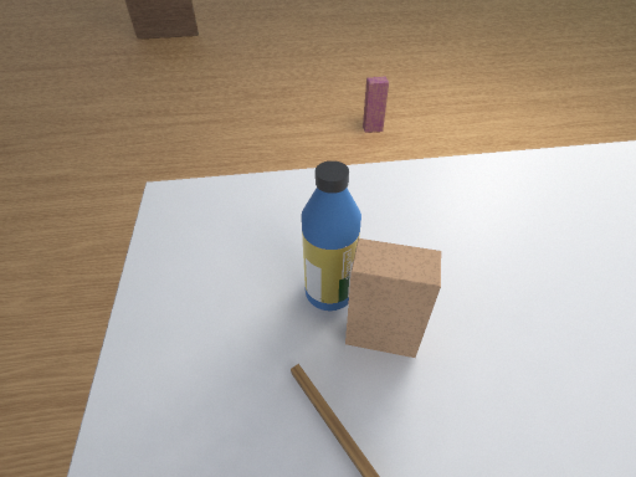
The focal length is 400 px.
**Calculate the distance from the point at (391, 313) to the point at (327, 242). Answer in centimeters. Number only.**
9

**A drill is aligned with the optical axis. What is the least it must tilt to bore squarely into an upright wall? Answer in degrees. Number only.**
46

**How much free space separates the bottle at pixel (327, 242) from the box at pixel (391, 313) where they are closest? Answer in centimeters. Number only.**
1

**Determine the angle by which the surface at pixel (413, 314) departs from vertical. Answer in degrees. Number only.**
0

